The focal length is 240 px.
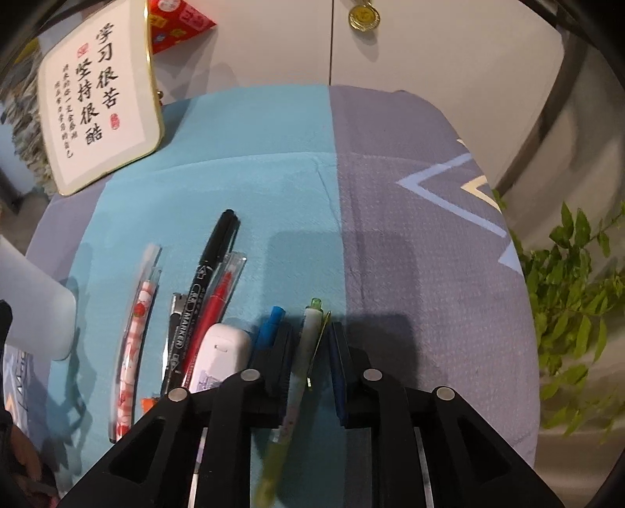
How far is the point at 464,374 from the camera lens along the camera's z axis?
0.112 meters

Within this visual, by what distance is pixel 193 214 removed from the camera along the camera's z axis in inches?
6.45

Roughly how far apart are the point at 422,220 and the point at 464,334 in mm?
86

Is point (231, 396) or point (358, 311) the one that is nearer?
point (231, 396)

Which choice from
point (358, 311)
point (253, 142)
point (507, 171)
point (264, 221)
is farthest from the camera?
point (507, 171)

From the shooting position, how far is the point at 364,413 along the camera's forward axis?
0.216 ft

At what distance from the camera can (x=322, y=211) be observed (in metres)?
0.163

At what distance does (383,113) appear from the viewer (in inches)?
9.21

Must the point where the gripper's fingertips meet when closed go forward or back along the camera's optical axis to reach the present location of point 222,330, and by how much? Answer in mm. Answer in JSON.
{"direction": "back", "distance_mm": 19}

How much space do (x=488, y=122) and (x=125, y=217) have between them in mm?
710

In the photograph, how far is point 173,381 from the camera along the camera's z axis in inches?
3.94

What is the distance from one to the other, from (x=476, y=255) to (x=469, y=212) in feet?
0.139

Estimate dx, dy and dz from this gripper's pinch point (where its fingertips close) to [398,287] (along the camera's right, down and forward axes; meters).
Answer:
(0.052, -0.024, 0.010)

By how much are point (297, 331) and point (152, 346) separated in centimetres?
9.3

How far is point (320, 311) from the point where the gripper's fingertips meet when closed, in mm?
13

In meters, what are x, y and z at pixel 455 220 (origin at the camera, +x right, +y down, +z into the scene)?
(0.113, -0.036, 0.162)

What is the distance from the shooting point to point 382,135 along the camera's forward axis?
208 mm

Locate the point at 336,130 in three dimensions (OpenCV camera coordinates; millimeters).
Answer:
(26, -135, 210)

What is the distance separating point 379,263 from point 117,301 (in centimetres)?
18.6

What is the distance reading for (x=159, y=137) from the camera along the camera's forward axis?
197 millimetres

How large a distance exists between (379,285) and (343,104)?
0.749ft

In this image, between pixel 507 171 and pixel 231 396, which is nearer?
pixel 231 396

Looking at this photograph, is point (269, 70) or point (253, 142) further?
point (269, 70)

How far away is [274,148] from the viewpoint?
19.6 centimetres

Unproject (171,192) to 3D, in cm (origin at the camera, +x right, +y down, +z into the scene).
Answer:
(-12.0, -6.4, 17.6)

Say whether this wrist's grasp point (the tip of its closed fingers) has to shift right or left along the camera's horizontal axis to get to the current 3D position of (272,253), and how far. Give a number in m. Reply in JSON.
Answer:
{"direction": "left", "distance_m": 0.025}

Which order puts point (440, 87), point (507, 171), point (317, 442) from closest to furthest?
point (317, 442)
point (440, 87)
point (507, 171)
